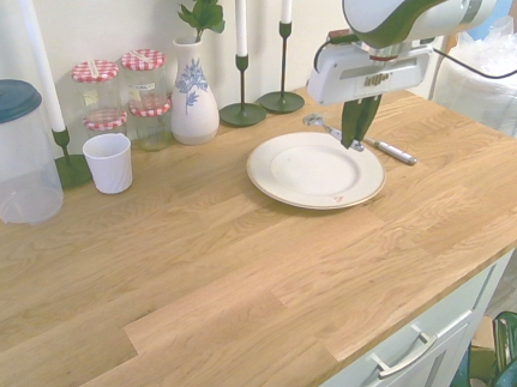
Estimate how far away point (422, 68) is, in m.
0.710
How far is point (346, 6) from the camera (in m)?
0.514
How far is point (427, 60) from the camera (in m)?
0.698
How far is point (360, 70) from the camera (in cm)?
66.3
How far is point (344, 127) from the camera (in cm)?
75.8
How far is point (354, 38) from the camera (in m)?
0.636
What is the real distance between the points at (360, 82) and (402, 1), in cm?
21.7
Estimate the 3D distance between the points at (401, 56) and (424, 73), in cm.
6.6
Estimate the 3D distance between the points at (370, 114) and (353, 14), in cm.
25.4
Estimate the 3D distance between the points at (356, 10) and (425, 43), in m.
0.212
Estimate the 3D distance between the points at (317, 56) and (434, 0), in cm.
20.9
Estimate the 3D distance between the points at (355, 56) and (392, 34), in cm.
15.5
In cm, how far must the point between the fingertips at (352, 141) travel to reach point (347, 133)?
2.5
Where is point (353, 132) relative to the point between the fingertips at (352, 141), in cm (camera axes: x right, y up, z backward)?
-0.6, 1.2, 3.0
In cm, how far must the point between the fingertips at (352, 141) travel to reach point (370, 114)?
5.8
